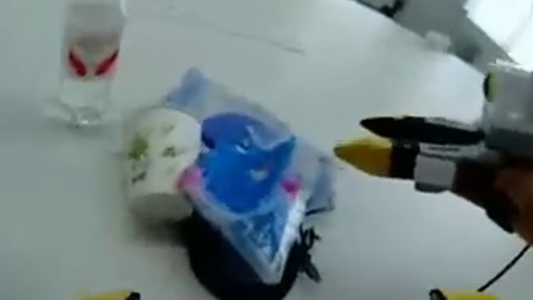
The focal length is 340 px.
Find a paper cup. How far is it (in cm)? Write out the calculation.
Position in the image: (165, 138)
Endpoints: (162, 109), (162, 221)
Span in the image = 221 - 109 = 112 px
Real span ≈ 9.2 cm
Depth = focal length * real span / span in the image = 340 * 9.2 / 112 = 27.9 cm
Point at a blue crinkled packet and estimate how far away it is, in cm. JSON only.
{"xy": [260, 177], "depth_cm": 30.2}
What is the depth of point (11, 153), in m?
0.242
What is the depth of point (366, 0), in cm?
304.6
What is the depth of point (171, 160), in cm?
25.3
